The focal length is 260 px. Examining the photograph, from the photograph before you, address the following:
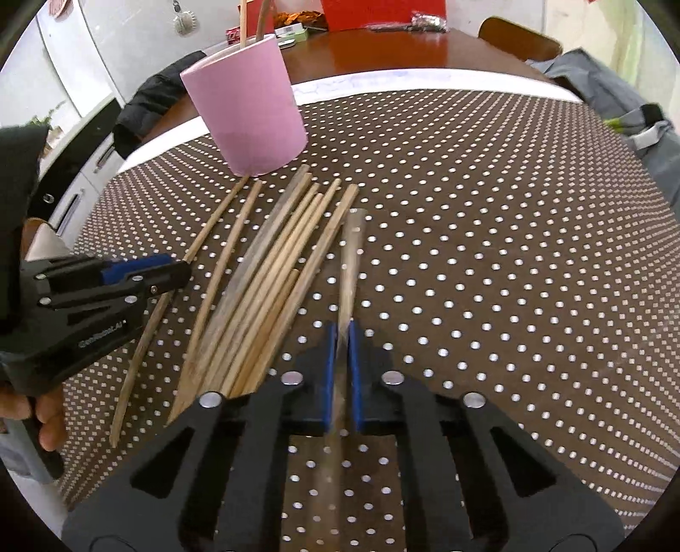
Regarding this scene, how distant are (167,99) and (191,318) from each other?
2.354 feet

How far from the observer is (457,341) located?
11.3 centimetres

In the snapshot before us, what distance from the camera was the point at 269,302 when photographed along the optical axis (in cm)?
14.2

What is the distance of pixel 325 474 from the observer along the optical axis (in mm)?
91

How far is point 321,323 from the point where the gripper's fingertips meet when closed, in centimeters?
1.2

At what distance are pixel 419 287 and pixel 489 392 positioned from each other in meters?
0.066

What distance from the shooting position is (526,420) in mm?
85

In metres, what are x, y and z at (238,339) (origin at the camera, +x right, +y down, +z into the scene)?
(-0.057, 0.043, 0.133)

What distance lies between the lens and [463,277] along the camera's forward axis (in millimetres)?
129

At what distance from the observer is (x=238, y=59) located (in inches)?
4.87

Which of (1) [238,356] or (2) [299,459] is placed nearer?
(2) [299,459]

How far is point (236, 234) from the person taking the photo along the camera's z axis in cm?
17.2

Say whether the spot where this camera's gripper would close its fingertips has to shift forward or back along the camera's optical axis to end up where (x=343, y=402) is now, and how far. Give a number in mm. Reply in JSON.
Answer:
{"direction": "back", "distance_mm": 21}

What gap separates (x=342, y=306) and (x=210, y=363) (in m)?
0.082

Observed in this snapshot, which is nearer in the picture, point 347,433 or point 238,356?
point 347,433

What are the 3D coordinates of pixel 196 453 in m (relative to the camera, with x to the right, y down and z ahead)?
(-0.035, 0.047, 0.044)

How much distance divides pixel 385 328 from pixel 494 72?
43.0 centimetres

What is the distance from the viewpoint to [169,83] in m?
0.500

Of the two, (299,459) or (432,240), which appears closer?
(299,459)

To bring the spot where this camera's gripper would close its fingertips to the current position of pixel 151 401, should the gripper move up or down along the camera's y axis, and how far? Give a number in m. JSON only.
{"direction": "down", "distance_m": 0.053}

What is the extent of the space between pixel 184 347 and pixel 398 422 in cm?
13.4

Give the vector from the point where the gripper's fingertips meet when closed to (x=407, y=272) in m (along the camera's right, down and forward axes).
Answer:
(0.035, -0.031, 0.007)

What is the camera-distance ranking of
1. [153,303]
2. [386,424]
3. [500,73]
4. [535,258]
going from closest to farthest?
[386,424] < [535,258] < [153,303] < [500,73]

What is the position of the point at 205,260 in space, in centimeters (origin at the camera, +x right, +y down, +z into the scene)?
(-9.5, -0.2, 16.7)

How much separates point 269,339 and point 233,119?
0.503ft

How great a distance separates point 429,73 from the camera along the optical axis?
0.277 meters

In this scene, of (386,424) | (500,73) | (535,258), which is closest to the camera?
(386,424)
